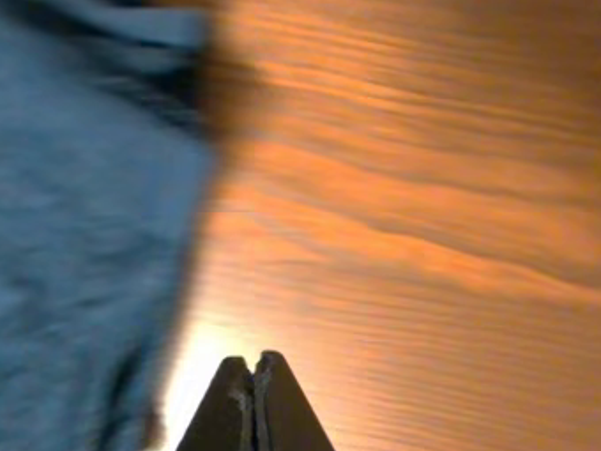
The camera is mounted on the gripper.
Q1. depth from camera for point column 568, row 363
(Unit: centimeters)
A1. From where the picture was taken, point column 568, row 363 is about 28.1 cm away.

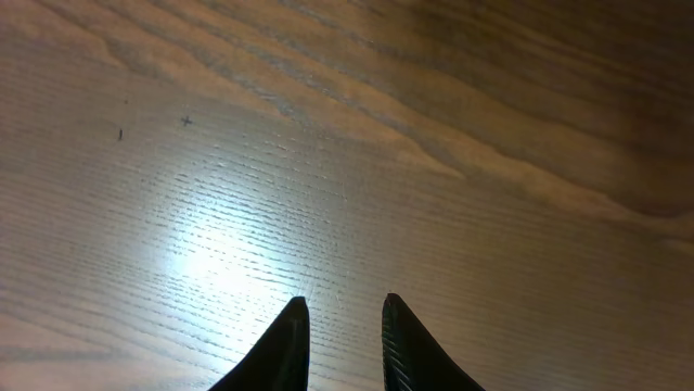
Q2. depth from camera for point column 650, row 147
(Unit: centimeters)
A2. From where the picture was taken, point column 650, row 147 is about 20.8 cm away.

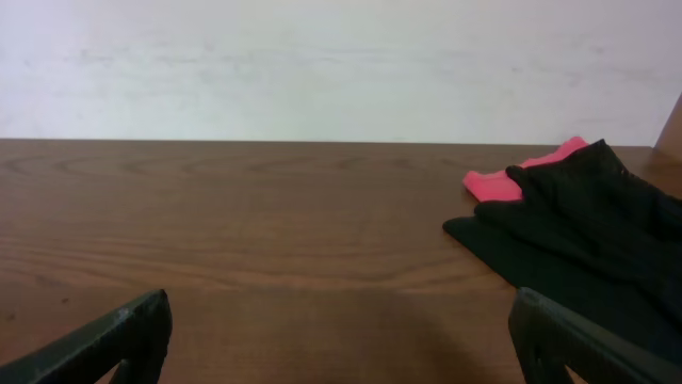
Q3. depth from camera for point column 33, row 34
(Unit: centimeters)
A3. From where the picture was taken, point column 33, row 34 is about 52.7 cm away.

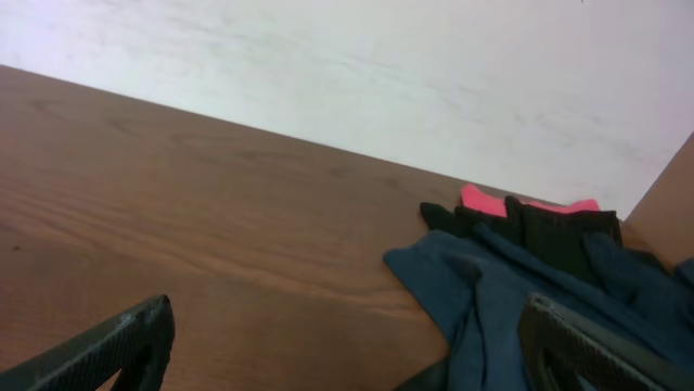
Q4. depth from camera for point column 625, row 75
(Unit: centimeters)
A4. From where the picture was taken, point column 625, row 75 is about 51.8 cm away.

